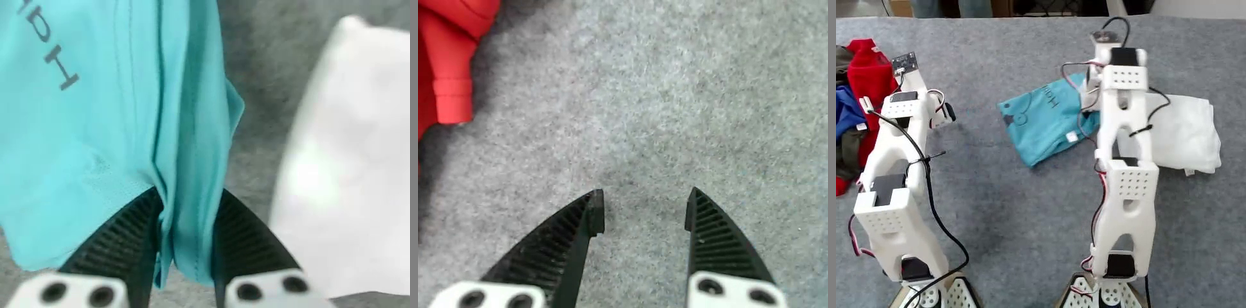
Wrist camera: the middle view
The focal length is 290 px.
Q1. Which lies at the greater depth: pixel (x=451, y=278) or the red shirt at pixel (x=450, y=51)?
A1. Pixel (x=451, y=278).

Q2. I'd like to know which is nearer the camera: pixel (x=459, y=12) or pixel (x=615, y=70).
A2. Pixel (x=459, y=12).

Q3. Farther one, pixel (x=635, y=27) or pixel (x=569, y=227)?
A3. Pixel (x=635, y=27).

